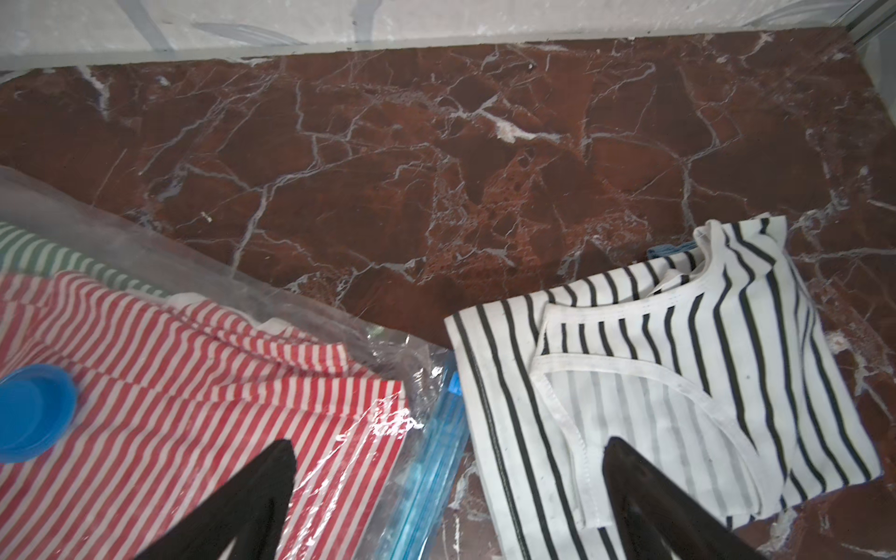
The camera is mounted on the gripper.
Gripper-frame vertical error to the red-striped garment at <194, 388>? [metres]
down 0.069 m
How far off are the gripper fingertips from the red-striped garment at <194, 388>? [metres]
0.206 m
